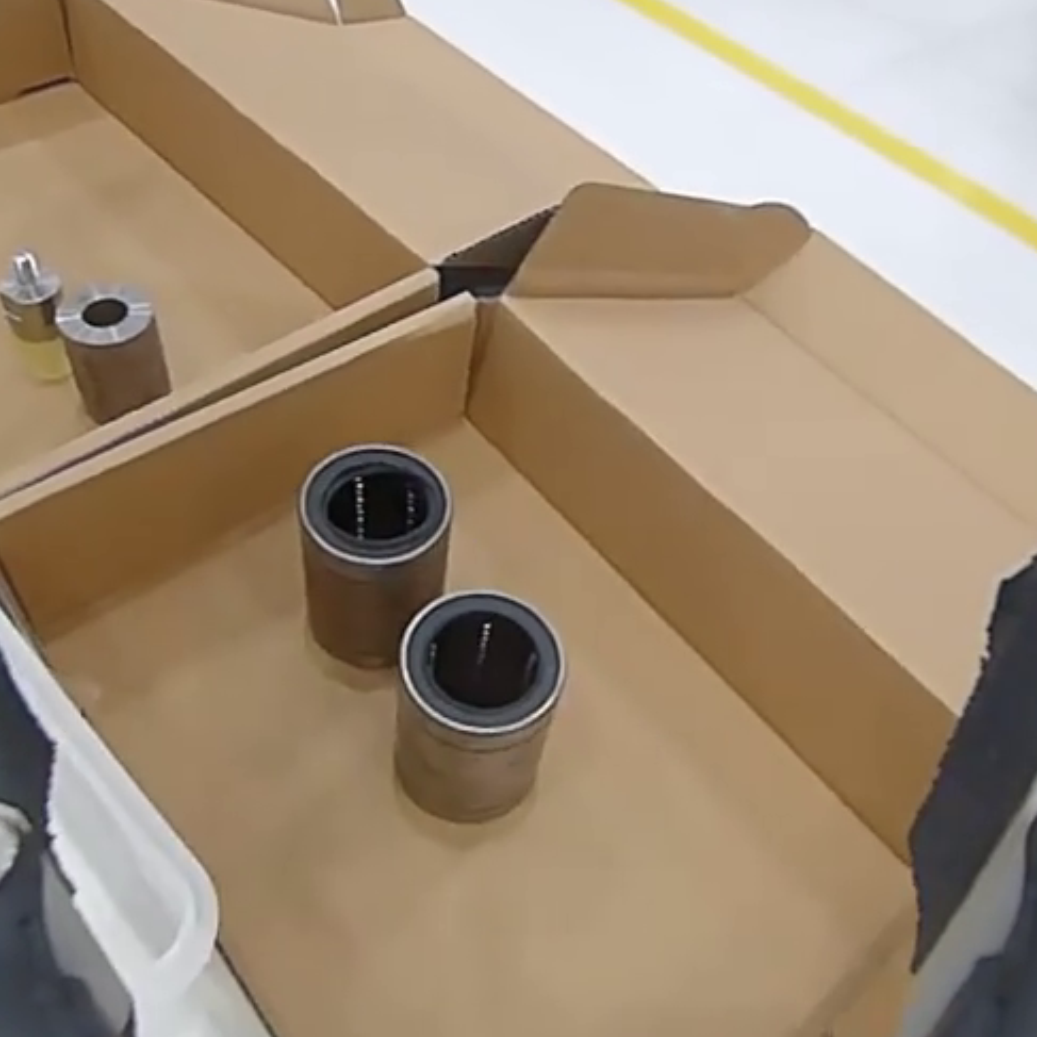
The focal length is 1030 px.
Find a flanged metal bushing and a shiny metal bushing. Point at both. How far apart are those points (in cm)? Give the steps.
Flanged metal bushing: pixel (369, 509), depth ≈ 36.9 cm
Shiny metal bushing: pixel (482, 665), depth ≈ 34.9 cm
Offset across the image ≈ 6.8 cm
Depth offset = 36.9 − 34.9 = 2.0 cm
Distance = √(offset across the image² + depth offset²) = √(6.8² + 2.0²) = 7.1 cm
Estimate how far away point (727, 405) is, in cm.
45.1
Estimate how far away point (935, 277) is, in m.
1.682
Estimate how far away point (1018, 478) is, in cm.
52.4
